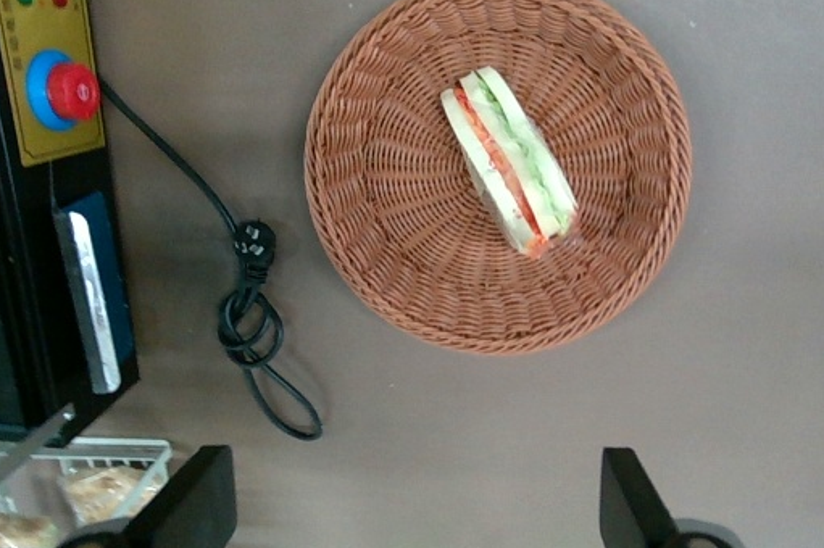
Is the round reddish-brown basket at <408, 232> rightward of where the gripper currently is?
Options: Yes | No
No

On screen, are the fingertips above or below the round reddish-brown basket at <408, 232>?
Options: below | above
below

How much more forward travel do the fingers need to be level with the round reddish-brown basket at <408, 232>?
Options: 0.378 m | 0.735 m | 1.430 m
0.378 m

